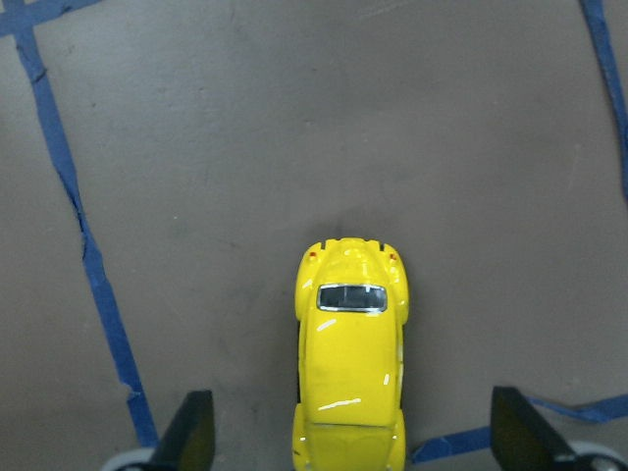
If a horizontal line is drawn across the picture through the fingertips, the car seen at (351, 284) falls above it.
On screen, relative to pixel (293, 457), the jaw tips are higher.
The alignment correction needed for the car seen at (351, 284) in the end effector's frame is 2 millimeters right and 38 millimeters up.
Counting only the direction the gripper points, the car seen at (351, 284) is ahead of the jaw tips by 21 millimeters.
